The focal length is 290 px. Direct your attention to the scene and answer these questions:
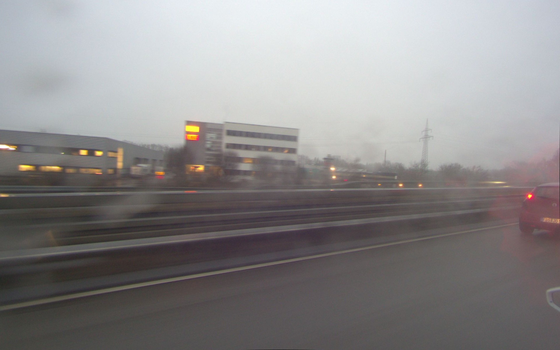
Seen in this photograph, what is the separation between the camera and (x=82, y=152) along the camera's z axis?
2392 inches

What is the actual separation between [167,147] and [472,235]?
44379 mm

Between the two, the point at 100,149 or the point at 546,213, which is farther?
the point at 100,149

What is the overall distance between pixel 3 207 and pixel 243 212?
3.63m

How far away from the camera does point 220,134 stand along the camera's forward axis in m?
79.3

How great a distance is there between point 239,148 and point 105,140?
1198 inches

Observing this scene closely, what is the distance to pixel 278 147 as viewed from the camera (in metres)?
79.3

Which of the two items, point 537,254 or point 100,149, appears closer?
point 537,254

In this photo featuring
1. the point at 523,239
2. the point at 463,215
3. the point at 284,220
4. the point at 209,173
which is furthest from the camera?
the point at 209,173

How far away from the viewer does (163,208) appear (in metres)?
5.48

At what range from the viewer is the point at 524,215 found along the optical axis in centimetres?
682

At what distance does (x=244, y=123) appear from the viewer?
76406mm

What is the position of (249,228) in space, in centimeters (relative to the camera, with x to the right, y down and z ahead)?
(-72, 109, 631)

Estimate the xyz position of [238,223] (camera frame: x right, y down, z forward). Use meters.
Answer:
(-0.87, 0.89, 5.68)

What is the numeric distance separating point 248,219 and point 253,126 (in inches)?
2867

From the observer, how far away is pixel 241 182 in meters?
30.8

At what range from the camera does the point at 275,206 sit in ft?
23.0

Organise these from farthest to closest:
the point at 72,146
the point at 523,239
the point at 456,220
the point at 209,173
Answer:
the point at 72,146 > the point at 209,173 > the point at 456,220 > the point at 523,239

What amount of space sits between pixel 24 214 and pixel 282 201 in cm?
468

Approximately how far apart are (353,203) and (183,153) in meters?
41.3

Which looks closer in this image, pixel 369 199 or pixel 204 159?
pixel 369 199

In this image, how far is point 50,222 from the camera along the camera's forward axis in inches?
179

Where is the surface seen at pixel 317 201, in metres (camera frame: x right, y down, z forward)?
(0.96, 0.63, 7.70)
